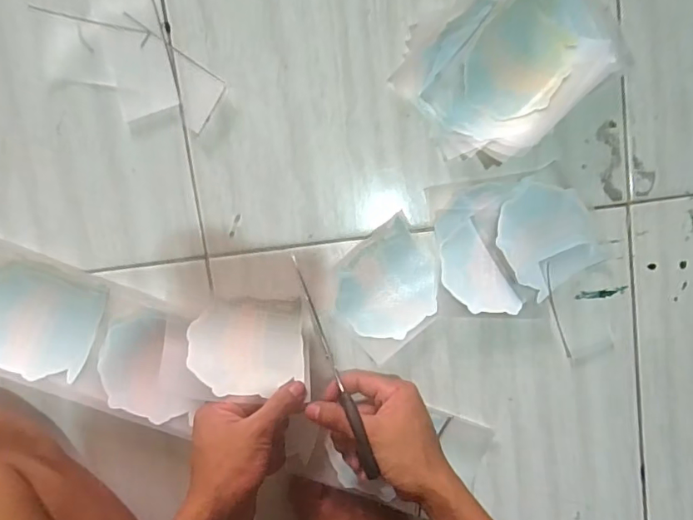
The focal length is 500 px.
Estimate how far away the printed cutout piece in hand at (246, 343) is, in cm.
42.5
